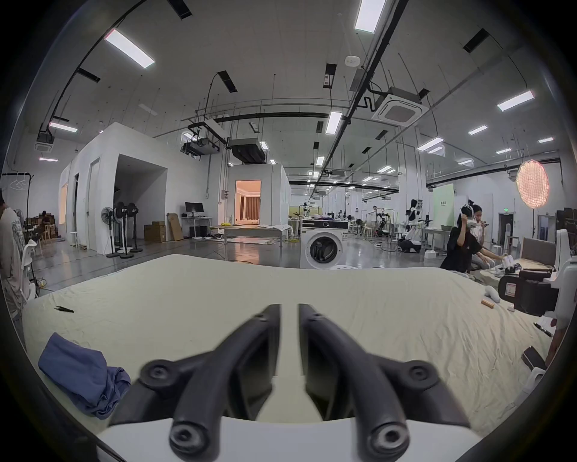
Q1. Check: pixel (x=434, y=264) nearer than 2 m to camera? (Y/N)
A1. N.

Q2. At what distance from the camera does pixel (x=178, y=247) appear (metres)?
A2. ~3.93 m.

Q3. Pixel (x=271, y=210) is how far from the camera (metres)?
A3. ~6.90 m.

Q4. the depth at pixel (x=227, y=174) (metres)?
A4. ~6.66 m.

